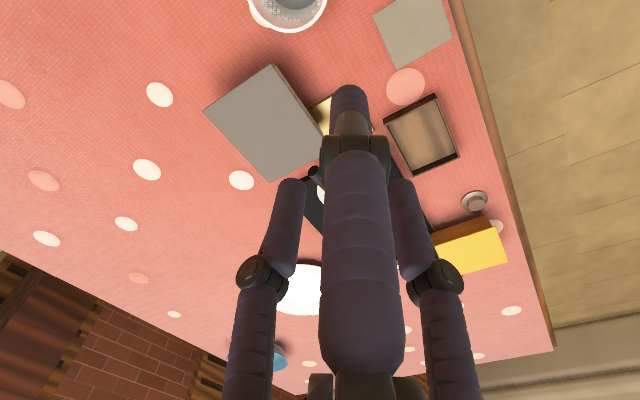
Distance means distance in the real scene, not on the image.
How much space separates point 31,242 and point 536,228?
2.236 meters

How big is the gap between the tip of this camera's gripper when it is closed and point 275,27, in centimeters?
29.5

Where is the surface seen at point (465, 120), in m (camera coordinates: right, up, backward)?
(0.245, 0.134, -0.524)

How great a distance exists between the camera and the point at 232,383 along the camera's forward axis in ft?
0.278

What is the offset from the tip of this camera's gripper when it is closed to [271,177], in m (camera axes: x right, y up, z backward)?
(-0.094, 0.030, -0.397)

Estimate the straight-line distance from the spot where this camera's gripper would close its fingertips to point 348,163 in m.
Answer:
0.065

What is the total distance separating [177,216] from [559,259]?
2.289 metres

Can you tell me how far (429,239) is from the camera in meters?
0.119

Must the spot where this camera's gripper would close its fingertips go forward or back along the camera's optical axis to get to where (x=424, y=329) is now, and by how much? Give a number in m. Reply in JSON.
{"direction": "back", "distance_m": 0.031}

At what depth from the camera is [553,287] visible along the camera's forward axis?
220.8 cm

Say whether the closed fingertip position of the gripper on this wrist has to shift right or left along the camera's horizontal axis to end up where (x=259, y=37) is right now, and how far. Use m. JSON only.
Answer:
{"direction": "left", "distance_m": 0.098}

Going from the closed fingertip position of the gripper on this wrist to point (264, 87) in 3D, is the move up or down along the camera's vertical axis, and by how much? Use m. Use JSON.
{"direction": "up", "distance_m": 0.144}

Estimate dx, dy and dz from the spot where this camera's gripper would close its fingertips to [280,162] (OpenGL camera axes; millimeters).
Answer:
(-76, 52, -376)

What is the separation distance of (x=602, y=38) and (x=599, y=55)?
0.208 ft

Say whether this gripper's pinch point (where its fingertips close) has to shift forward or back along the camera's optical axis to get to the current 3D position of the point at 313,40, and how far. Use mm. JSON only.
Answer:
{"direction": "forward", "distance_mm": 317}

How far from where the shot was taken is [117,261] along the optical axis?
2.709ft

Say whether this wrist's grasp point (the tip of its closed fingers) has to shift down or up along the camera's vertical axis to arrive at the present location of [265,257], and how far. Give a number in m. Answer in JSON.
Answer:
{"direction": "down", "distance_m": 0.030}

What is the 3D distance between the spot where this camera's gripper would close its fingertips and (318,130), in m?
0.382

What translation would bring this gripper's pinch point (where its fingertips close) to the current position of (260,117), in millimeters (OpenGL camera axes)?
(-98, 112, -323)

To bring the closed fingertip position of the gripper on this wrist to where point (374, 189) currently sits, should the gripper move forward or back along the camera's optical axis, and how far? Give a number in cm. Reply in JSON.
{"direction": "back", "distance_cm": 6.9}
